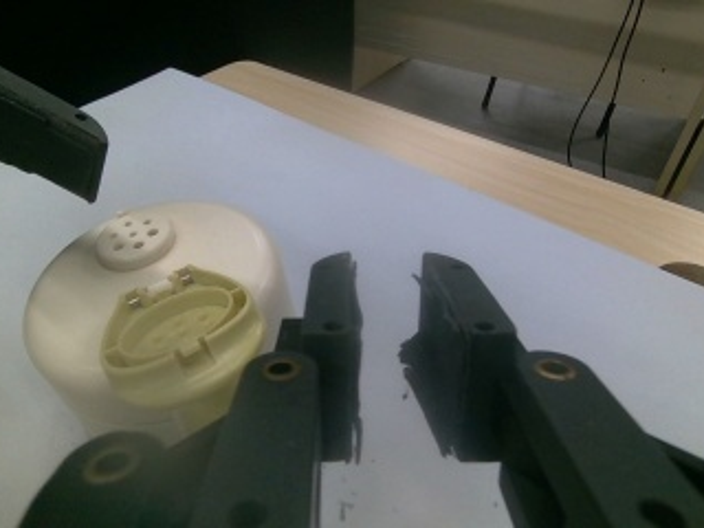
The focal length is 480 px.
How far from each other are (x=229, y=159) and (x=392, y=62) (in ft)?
6.627

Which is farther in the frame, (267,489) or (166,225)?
(166,225)

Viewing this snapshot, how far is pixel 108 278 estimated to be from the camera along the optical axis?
0.139 meters

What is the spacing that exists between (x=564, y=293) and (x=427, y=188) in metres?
0.127

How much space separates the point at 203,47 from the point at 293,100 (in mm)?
496

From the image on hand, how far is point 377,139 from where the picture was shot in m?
0.453

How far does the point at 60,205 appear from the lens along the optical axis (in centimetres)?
36.7

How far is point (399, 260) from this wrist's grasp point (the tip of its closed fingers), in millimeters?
194

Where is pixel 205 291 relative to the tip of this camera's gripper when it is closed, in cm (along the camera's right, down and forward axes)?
(-4.2, -0.2, 0.2)

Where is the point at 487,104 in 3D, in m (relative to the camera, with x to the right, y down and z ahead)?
(0.535, -0.632, 1.900)

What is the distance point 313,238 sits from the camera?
324mm

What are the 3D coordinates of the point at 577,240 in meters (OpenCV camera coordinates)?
(0.146, -0.015, 0.310)

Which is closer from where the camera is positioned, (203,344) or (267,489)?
(267,489)

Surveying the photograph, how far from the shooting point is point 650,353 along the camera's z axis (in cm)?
24.8

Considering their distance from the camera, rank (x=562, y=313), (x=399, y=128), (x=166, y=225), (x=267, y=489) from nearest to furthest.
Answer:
1. (x=267, y=489)
2. (x=166, y=225)
3. (x=562, y=313)
4. (x=399, y=128)

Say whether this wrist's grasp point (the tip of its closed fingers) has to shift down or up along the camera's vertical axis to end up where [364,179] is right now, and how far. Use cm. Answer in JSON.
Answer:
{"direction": "up", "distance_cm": 7.4}

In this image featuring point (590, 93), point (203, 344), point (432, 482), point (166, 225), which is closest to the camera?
point (203, 344)

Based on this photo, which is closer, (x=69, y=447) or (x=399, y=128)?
(x=69, y=447)

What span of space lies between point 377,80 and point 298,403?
7.325 ft

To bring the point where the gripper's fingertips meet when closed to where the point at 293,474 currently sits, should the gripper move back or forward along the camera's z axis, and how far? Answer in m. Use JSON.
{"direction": "back", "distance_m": 0.061}

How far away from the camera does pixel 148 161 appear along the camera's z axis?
0.406 m

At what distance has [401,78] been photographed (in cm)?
212.5

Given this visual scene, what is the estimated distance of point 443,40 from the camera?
149.4 centimetres

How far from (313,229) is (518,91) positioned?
191.3 cm

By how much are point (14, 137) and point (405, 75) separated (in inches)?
86.39

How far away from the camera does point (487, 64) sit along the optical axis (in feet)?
4.774

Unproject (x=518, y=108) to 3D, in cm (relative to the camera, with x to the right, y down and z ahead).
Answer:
(64.5, -60.4, 186.6)
